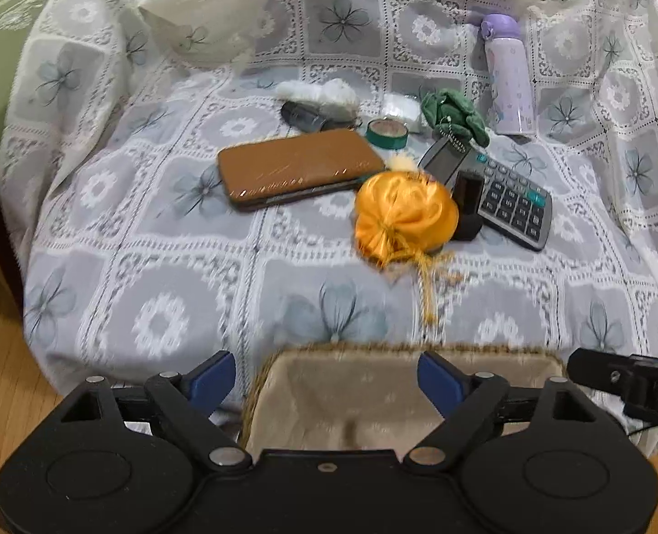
The spot at (428, 17) vs the spot at (321, 432): is the first one farther from the camera? (Y/N)
Answer:
Y
Give the depth of the spot at (367, 367) relative to the camera.
Answer:
0.205 m
distance camera the spot at (600, 261)
Answer:
0.260 m
